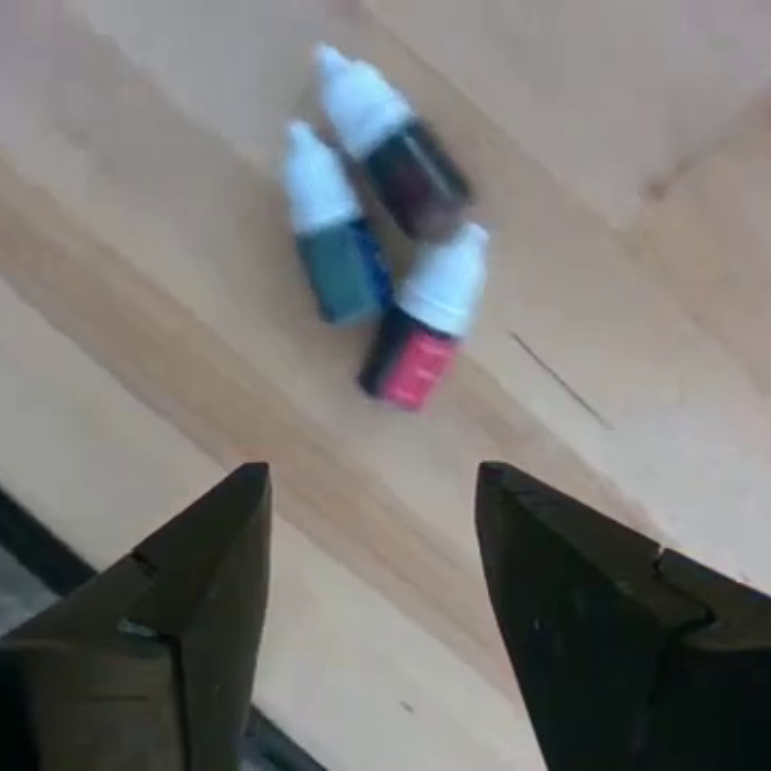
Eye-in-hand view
Question: In this photo, which way must the small vial at pixel <414, 174> travel vertically to reach the red-labelled vial at pixel <427, 322>: up or down?
Answer: down

Question: Would you say the red-labelled vial at pixel <427, 322> is narrower than 0.3 inches? Answer yes or no.
Answer: no

Question: Is the small vial at pixel <414, 174> more than 2 inches in width? Answer yes or no.
Answer: no

